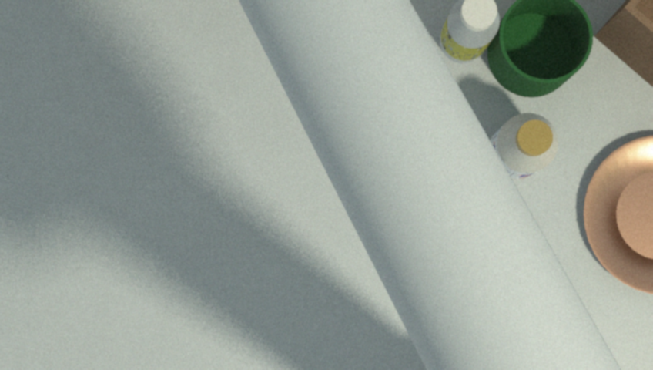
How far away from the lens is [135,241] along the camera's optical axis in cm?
116.3

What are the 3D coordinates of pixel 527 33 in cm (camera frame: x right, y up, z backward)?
(19.0, 14.3, -117.7)

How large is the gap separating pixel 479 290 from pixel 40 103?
0.73 meters

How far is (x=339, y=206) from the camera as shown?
1.17 m

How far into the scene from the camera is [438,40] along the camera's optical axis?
1.18m

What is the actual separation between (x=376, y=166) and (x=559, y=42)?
655 mm

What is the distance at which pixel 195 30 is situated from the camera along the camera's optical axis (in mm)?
1181

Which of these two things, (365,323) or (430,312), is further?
(365,323)

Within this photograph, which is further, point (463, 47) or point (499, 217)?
point (463, 47)

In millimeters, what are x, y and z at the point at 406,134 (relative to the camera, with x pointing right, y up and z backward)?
(36, 23, -563)

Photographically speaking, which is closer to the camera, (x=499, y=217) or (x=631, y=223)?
(x=499, y=217)

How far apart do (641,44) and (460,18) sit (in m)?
0.17

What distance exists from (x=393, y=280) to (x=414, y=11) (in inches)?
5.50

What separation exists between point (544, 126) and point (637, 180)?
157 millimetres

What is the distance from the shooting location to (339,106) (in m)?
0.58

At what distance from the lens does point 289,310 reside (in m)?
1.16

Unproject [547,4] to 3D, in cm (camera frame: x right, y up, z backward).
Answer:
(20.2, 16.5, -113.6)

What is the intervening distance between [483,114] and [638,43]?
158mm

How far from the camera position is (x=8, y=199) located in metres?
1.17

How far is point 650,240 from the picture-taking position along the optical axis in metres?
1.16

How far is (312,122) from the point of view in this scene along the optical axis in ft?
1.95
